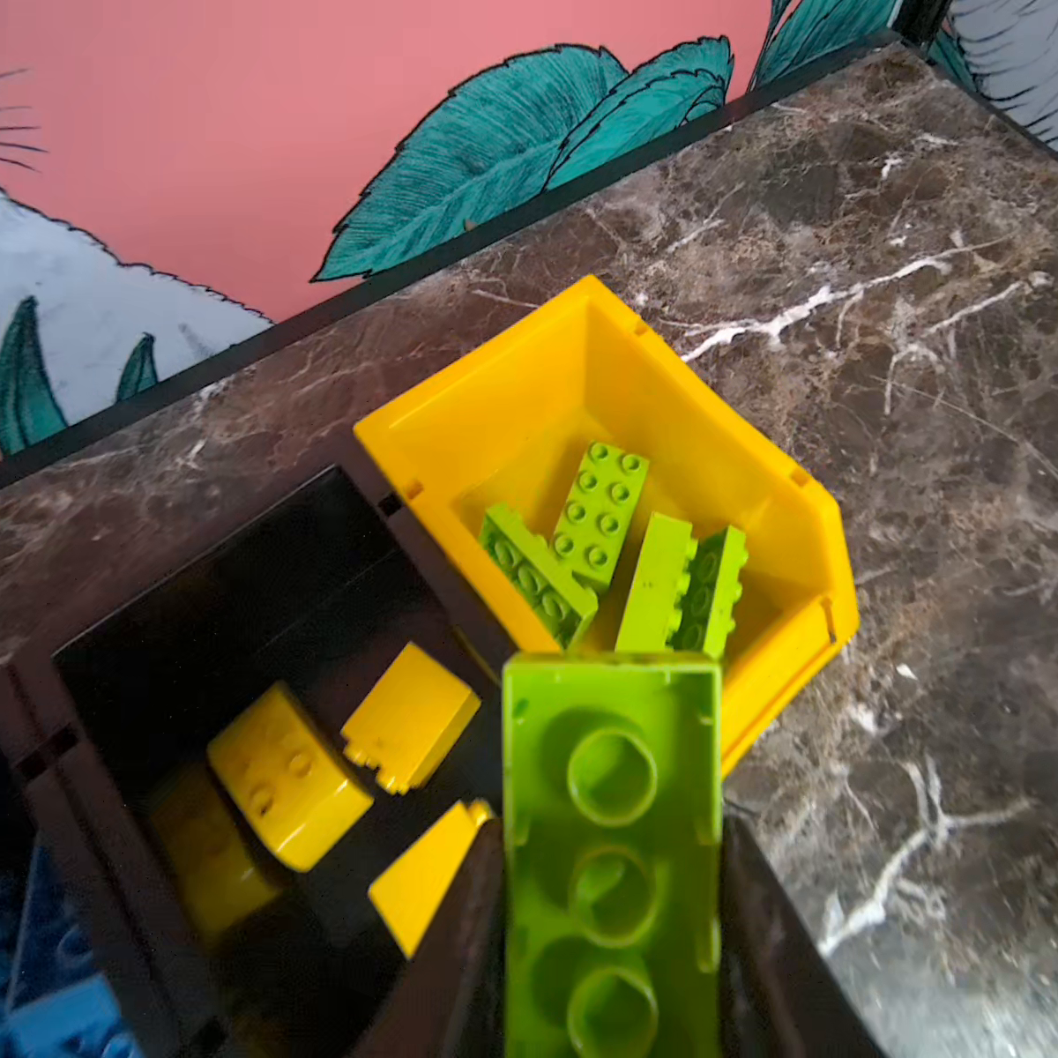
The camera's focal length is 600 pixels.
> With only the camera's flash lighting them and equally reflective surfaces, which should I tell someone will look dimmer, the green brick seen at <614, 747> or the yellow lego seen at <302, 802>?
The yellow lego.
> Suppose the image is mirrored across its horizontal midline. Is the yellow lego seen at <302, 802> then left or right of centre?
Left.
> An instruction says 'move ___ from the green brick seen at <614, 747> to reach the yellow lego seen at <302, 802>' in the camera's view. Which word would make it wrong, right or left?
Right.
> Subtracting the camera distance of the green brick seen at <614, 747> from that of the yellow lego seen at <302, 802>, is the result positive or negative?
Positive.
